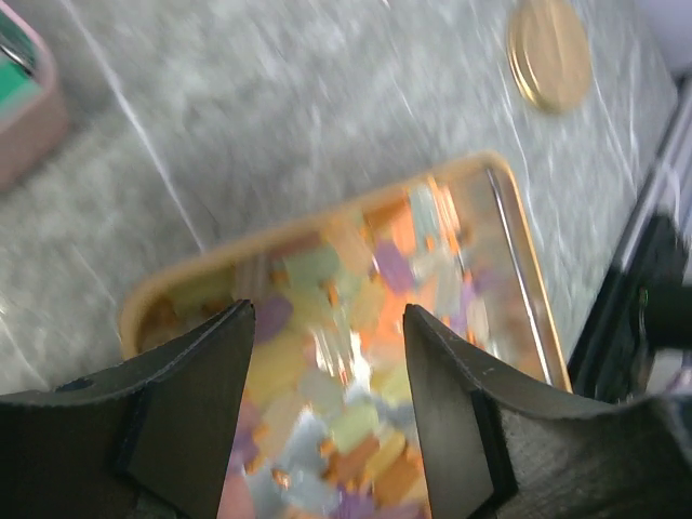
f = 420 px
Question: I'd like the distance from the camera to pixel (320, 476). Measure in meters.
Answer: Estimated at 0.201 meters.

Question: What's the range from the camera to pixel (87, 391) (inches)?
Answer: Depth: 2.7 inches.

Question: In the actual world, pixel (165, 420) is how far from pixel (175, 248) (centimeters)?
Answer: Straight line: 11.3 centimeters.

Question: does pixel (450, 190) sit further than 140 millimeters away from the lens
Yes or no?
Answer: Yes

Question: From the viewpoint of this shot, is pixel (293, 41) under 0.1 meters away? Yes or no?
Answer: No

